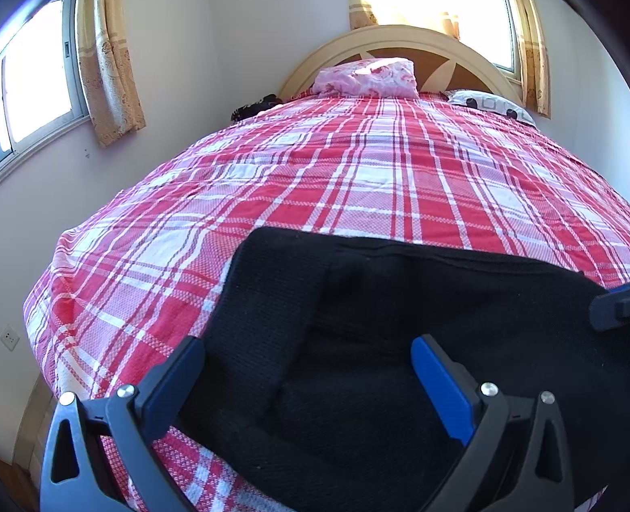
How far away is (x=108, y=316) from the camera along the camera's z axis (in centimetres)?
13.9

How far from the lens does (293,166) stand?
0.301 m

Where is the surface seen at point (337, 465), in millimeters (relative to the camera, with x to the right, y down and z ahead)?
(9, 78, 68)

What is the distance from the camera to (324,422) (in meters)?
0.080

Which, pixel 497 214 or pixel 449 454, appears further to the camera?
pixel 497 214

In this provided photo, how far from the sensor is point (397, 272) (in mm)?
119

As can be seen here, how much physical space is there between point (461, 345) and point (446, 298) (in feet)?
0.085

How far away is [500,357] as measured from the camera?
0.093 m

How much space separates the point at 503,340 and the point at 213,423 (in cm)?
14.7

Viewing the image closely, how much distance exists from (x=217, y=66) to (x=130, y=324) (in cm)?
218.3

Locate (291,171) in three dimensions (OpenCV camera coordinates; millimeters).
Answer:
(-28, -102, 287)

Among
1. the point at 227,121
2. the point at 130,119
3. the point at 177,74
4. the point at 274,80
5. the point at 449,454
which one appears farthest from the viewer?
the point at 227,121

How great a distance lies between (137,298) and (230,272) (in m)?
0.094

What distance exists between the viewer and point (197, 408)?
82 millimetres

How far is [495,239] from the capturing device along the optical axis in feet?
0.549

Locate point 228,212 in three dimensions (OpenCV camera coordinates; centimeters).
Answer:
(-8.2, -4.2, 22.2)

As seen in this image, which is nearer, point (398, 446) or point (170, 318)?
point (398, 446)

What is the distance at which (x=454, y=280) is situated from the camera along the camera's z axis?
0.119 metres

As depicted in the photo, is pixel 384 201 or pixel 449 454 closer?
pixel 449 454

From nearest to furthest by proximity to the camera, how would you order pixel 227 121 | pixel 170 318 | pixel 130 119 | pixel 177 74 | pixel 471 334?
1. pixel 471 334
2. pixel 170 318
3. pixel 130 119
4. pixel 177 74
5. pixel 227 121

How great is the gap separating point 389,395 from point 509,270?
118mm

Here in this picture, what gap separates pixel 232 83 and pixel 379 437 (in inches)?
87.31

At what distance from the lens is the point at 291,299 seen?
0.115 metres
